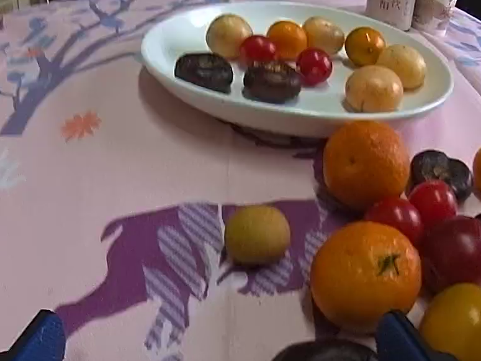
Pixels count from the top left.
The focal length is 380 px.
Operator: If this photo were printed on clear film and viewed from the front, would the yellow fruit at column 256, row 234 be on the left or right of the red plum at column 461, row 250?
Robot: Left
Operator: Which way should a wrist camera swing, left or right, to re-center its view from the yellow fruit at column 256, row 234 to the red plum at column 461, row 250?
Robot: Right
